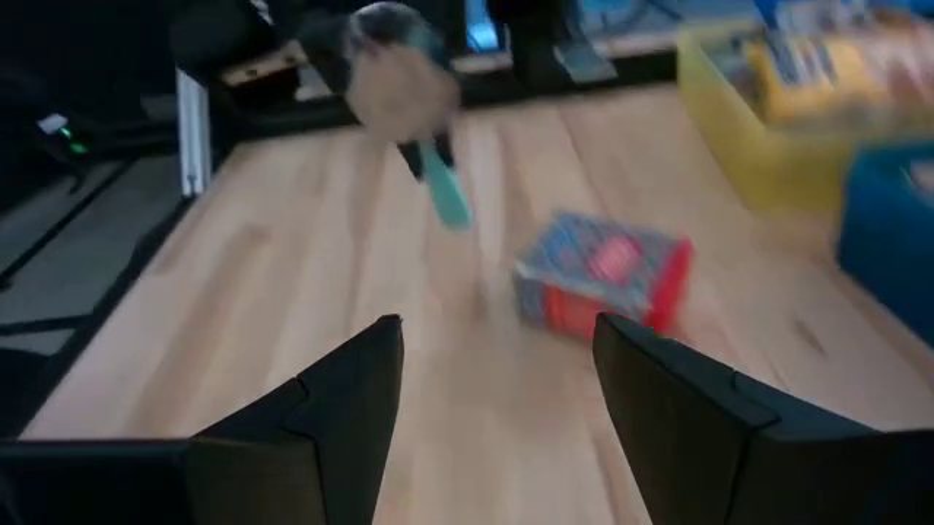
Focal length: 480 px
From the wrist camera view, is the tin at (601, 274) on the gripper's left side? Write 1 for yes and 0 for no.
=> 0
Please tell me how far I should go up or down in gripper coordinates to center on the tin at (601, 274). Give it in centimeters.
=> down 3.9 centimeters
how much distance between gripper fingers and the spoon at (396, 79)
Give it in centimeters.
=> 13.9 centimeters
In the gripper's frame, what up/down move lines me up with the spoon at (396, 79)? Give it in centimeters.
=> up 5.7 centimeters
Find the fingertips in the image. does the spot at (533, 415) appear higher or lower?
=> lower
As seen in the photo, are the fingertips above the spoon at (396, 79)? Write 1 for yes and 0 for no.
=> 0
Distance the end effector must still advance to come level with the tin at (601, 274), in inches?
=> 5.3 inches
